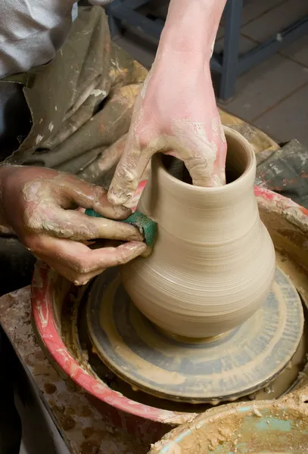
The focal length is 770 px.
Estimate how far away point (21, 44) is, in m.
0.878
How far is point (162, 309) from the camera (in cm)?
79.3
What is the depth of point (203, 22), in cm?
78.4
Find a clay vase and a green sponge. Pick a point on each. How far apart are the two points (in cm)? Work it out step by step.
Clay vase: at (203, 250), depth ≈ 75.3 cm
Green sponge: at (138, 223), depth ≈ 77.2 cm
Offset in the image plane ≈ 6.8 cm
Depth offset = 77.2 - 75.3 = 1.9 cm
Straight-line distance = √(offset in the image plane² + depth offset²) = √(6.8² + 1.9²) = 7.1 cm
